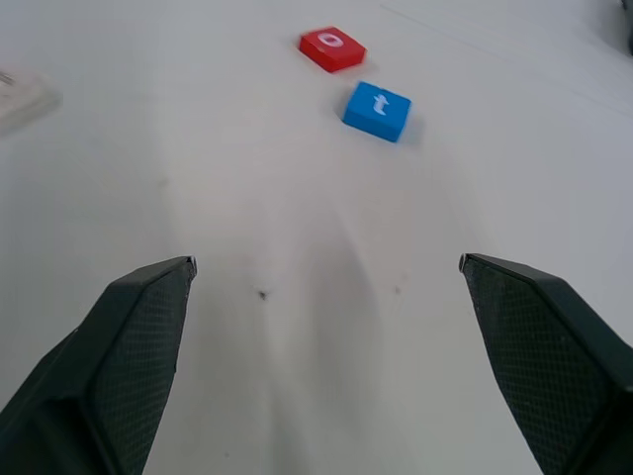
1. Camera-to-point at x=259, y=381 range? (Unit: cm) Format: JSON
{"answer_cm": 13.1}
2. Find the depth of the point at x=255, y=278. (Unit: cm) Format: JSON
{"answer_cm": 15.5}
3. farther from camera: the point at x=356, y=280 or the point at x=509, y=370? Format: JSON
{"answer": "point at x=356, y=280"}
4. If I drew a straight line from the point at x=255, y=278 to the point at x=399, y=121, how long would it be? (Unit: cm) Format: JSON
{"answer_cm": 12.7}
